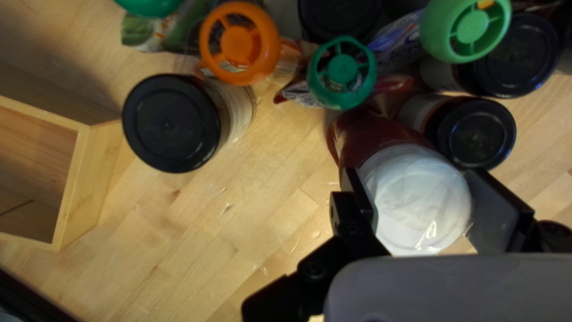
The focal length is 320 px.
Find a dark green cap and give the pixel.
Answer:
(341, 70)

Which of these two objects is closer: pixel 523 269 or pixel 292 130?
pixel 523 269

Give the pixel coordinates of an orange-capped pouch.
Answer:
(238, 45)

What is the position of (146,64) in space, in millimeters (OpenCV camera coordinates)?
(-125, -93, 283)

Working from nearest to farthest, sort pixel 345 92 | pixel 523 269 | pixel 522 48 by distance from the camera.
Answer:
pixel 523 269 < pixel 345 92 < pixel 522 48

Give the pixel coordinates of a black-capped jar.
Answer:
(473,134)

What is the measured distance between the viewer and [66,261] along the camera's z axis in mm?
348

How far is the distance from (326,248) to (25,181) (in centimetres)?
34.1

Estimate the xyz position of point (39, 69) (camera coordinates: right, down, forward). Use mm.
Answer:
(-228, -92, 291)

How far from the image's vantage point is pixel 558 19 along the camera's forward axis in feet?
0.528

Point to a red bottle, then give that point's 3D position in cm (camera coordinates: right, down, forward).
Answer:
[370, 136], at (4.9, -1.8, 17.8)

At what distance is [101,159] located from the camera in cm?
28.3

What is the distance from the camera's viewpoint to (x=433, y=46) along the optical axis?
0.437 feet

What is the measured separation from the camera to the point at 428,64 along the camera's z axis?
0.732 ft

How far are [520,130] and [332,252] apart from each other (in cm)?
26.1

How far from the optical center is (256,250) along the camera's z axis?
0.328 m

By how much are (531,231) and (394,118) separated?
16.8 centimetres

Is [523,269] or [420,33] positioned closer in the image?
[523,269]

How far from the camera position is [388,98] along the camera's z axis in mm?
272

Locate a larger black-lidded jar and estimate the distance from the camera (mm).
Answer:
(172,124), 167 mm

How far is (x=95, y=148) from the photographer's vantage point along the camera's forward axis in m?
0.266

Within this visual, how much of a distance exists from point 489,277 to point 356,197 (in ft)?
0.191
